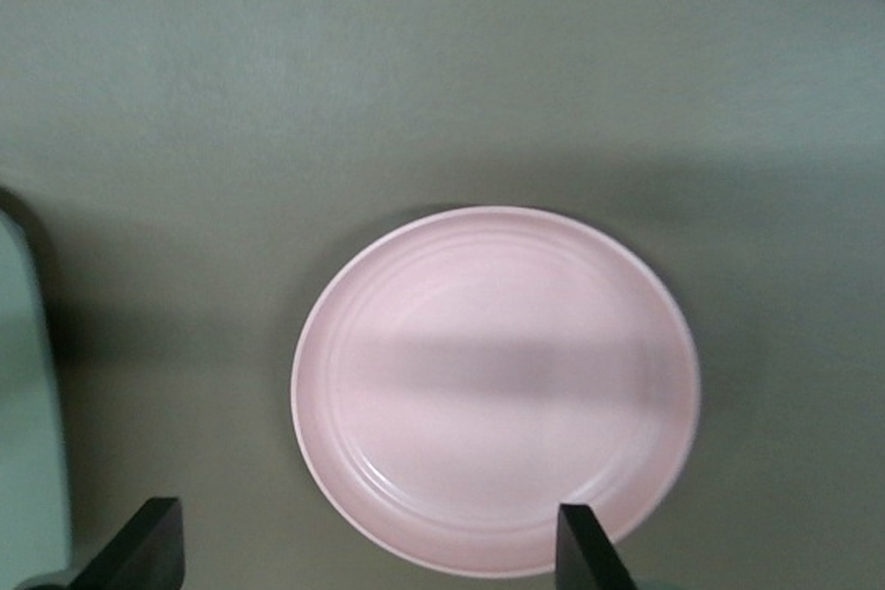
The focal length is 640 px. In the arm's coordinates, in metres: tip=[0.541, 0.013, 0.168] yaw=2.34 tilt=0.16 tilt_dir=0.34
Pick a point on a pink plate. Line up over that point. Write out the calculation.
Pink plate: pixel (494, 365)
Where the gripper would land: (412, 342)
Gap right in the image ~ 0.043 m
Gap up in the image ~ -0.013 m
Image right, in the arm's axes = (cos(yaw), sin(yaw)) = (cos(2.34), sin(2.34)) = (-0.696, 0.718)
Image up, in the arm's axes = (-sin(yaw), cos(yaw)) = (-0.718, -0.696)
Move = gap right * image right + gap up * image up = 0.043 * (-0.696, 0.718) + (-0.013) * (-0.718, -0.696) = (-0.021, 0.040) m
Goal = tip + move = (0.541, 0.013) + (-0.021, 0.040) = (0.520, 0.053) m
Distance to move = sqrt((-0.021)**2 + 0.040**2) = 0.045 m
Lined up already (within 0.02 m)? 0.045 >= 0.02, so no
